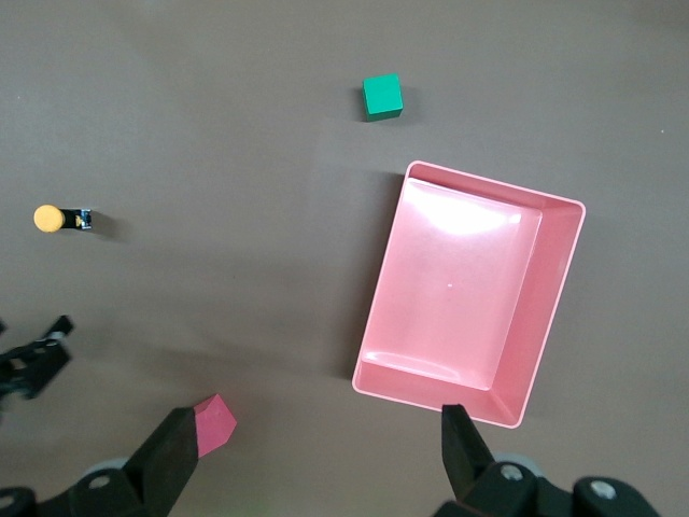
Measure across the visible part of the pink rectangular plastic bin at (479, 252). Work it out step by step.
Actual size ~ 25.0 cm
Opposite edges: (380, 274), (552, 318)
Size in pixels = sqrt((552 - 380)**2 + (318 - 274)**2) = 178 px
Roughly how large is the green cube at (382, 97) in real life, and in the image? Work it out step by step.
Actual size ~ 5.6 cm
Opposite edges: (380, 75), (385, 117)
Size in pixels = sqrt((385 - 380)**2 + (117 - 75)**2) = 42 px
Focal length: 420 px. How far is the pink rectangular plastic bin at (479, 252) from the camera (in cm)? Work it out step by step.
Distance = focal length * actual size / size in pixels = 420 * 25.0 / 178 = 59.0 cm
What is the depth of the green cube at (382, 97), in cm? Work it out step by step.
Distance = focal length * actual size / size in pixels = 420 * 5.6 / 42 = 56.0 cm
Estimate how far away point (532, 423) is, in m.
0.674
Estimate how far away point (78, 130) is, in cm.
63.6
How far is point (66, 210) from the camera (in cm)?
60.3
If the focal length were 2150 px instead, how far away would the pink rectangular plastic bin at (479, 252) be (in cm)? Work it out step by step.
Distance = focal length * actual size / size in pixels = 2150 * 25.0 / 178 = 302.0 cm
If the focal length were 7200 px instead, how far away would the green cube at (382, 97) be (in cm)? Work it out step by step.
Distance = focal length * actual size / size in pixels = 7200 * 5.6 / 42 = 960.0 cm
